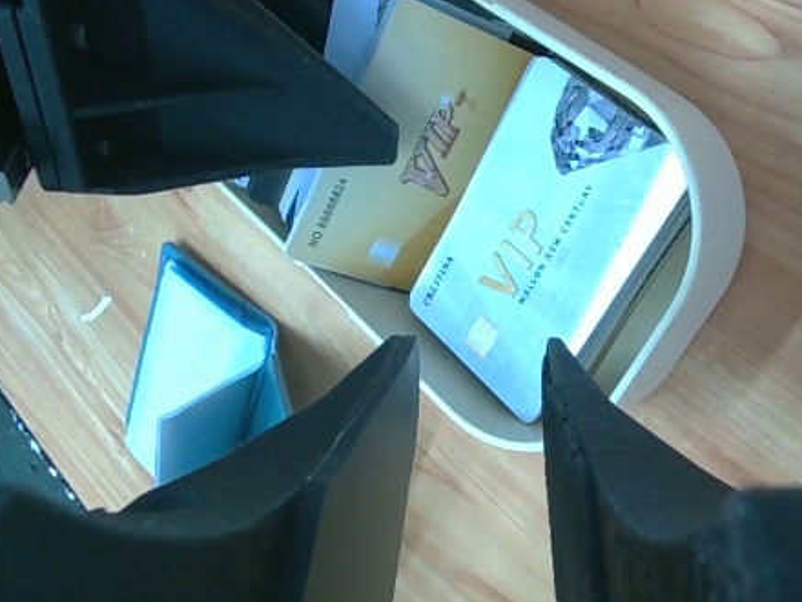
Does the cream oval tray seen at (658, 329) appear on the left or right relative to the tool tip? right
What's the remaining forward stroke to the cream oval tray? Use meters. 0.020
